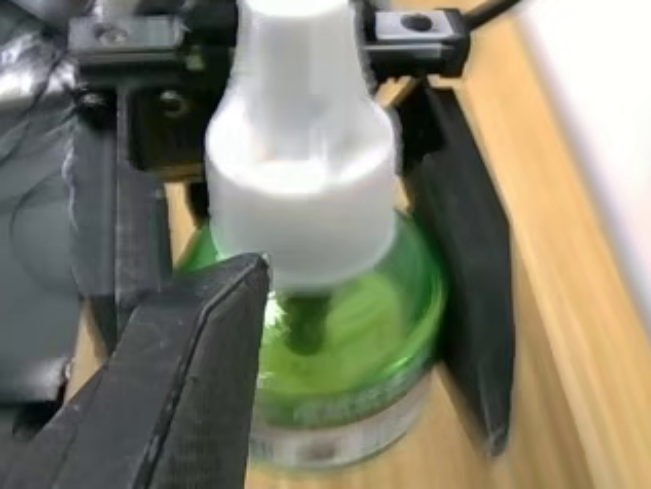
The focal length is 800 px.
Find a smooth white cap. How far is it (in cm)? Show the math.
Location: (298, 136)
Edge pixels: (208, 128), (393, 128)
Span in the image = 393 - 208 = 185 px
Physical span ≈ 2.7 cm
Distance from the camera = focal length · physical span / span in the image = 800 · 2.7 / 185 = 11.7 cm
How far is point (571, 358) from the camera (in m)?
0.397
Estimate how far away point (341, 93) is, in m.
0.113
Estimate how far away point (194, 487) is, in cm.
7.0
